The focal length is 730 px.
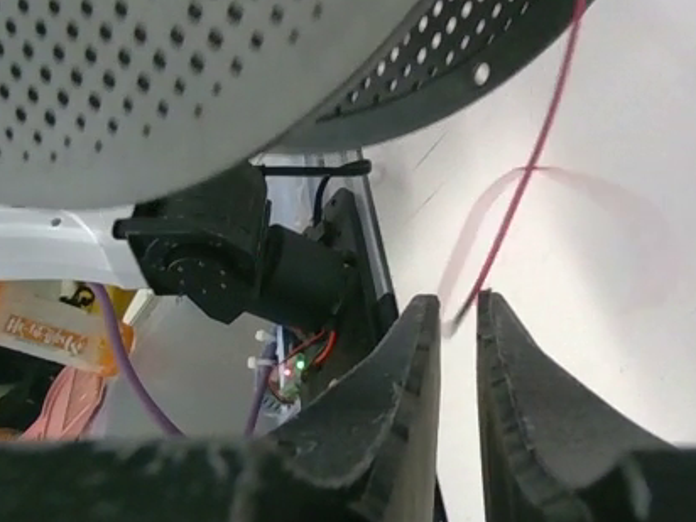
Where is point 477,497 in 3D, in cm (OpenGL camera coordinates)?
(6.1, -10.9, -33.8)

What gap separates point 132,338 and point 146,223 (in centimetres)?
48.3

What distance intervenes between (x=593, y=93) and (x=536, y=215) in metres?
0.07

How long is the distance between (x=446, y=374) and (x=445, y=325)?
1.23 inches

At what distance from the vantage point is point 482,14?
16.7 cm

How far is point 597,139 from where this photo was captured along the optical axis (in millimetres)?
361

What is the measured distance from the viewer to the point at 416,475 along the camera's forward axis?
8.7cm

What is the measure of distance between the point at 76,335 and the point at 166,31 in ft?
2.75

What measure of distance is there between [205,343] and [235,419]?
0.14 meters

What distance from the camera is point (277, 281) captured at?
0.49 metres

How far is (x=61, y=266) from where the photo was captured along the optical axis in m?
0.48

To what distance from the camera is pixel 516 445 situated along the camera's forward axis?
7.4 centimetres

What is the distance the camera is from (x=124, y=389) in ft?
2.86

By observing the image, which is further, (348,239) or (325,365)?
(348,239)

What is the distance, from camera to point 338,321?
0.50m

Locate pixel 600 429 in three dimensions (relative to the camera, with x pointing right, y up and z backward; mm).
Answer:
(27, -18, -76)

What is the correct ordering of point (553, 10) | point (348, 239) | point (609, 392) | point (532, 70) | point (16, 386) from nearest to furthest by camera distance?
point (553, 10) → point (609, 392) → point (532, 70) → point (348, 239) → point (16, 386)

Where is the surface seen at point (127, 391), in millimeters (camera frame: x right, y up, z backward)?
(-234, -140, -852)

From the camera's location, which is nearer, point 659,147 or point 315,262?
point 659,147

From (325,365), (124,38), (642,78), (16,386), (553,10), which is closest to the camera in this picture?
(124,38)

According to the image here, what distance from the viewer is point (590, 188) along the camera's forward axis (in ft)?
1.15

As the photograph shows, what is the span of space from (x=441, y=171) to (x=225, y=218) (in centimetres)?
14.1
